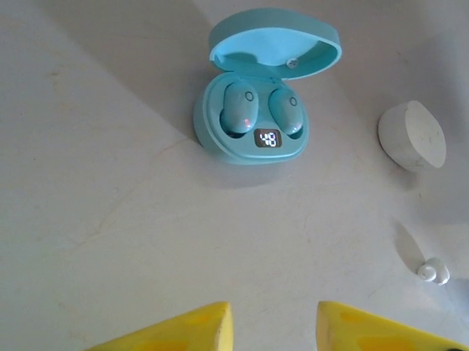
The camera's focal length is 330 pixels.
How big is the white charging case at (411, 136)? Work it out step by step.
Real span ≈ 5.1 cm
Edge pixels: (396, 106), (427, 169)
Span in pixels = sqrt((427 - 396)^2 + (169 - 106)^2) = 70 px
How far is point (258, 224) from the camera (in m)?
0.162
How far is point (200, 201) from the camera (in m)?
0.144
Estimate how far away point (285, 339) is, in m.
0.164
